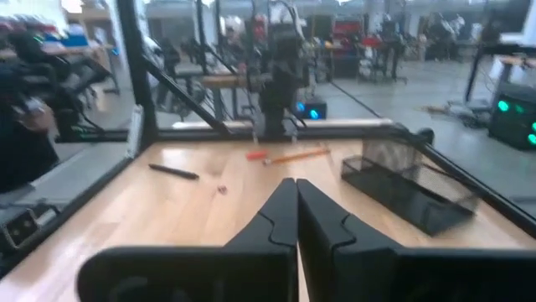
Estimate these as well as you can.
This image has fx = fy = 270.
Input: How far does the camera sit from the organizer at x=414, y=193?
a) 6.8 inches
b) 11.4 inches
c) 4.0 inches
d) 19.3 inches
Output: d
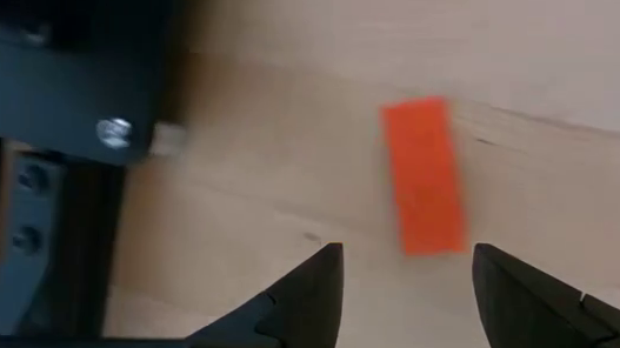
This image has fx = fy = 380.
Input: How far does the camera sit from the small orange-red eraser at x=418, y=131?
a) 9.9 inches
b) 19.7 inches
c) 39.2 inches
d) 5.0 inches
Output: d
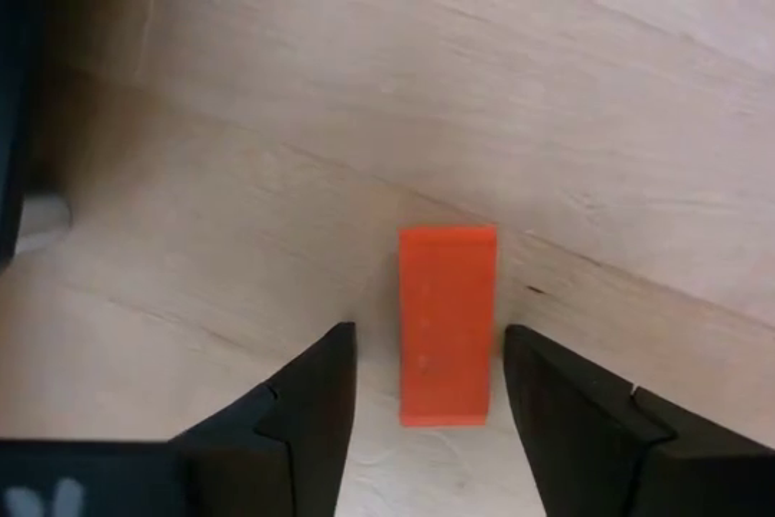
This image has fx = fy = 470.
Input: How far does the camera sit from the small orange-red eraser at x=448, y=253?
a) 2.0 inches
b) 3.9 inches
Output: b
